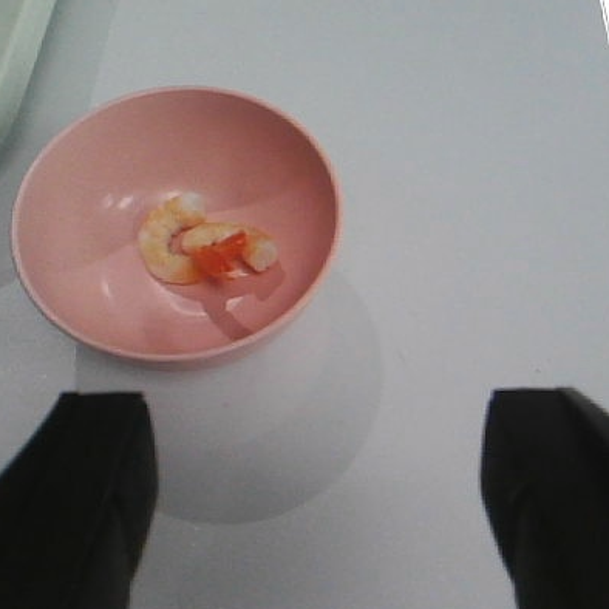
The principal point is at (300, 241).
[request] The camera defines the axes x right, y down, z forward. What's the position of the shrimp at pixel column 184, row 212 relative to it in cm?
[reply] [-5.5, -1.4, 35.7]
